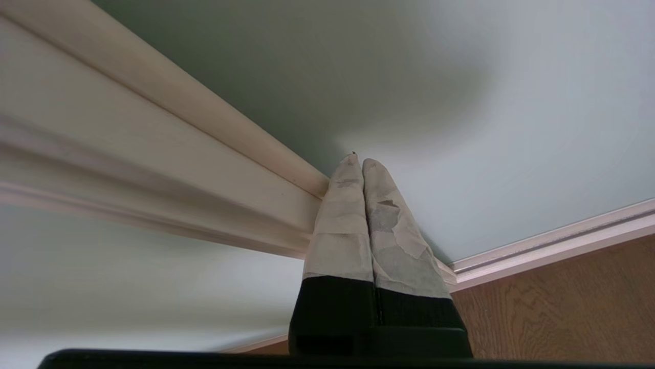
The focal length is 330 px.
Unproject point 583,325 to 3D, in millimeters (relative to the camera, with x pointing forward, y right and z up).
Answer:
(668, 525, -285)

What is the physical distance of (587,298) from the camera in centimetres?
68.0

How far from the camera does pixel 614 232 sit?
0.63 meters

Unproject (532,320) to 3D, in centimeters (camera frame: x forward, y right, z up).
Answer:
(69.9, 44.0, -28.8)

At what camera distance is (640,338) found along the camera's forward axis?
630 millimetres

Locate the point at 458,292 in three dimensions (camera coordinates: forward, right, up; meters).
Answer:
(0.751, 0.299, -0.243)

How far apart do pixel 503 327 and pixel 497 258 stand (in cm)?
16.3

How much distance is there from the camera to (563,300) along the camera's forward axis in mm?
692

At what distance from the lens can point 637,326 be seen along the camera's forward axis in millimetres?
637

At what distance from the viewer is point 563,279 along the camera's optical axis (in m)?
0.70

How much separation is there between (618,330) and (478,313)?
0.26 m

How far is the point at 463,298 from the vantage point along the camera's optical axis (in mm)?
750

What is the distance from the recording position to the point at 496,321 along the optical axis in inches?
28.36

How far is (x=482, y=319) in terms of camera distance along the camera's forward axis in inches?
28.75
